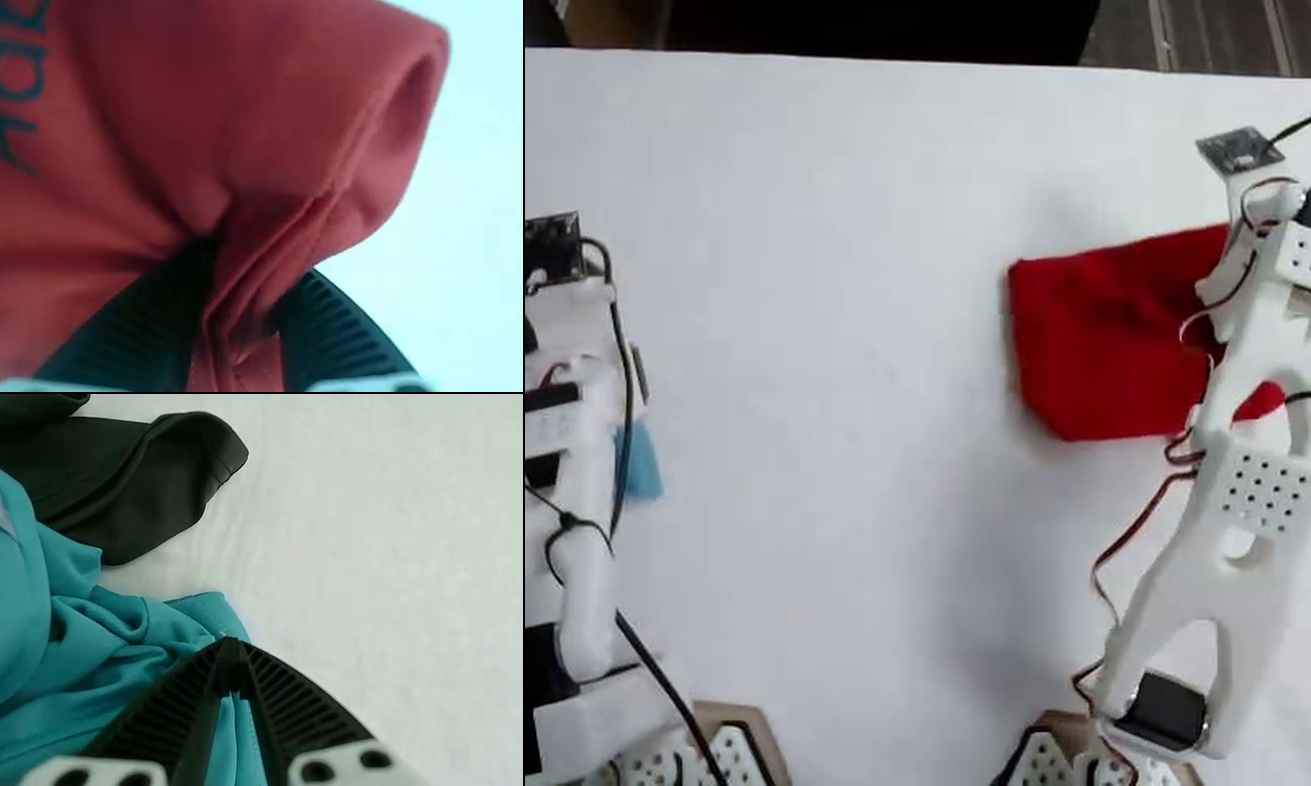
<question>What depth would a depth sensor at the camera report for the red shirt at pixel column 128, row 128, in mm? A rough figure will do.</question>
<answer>Approximately 110mm</answer>
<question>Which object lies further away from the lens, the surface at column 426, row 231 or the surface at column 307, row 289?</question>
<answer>The surface at column 426, row 231</answer>
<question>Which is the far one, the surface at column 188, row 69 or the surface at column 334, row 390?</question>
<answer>The surface at column 188, row 69</answer>
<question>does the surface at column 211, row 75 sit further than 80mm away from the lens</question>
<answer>Yep</answer>
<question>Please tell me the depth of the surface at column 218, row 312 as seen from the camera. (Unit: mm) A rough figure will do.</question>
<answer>Approximately 112mm</answer>
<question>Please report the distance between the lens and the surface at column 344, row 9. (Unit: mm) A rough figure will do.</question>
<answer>Approximately 97mm</answer>
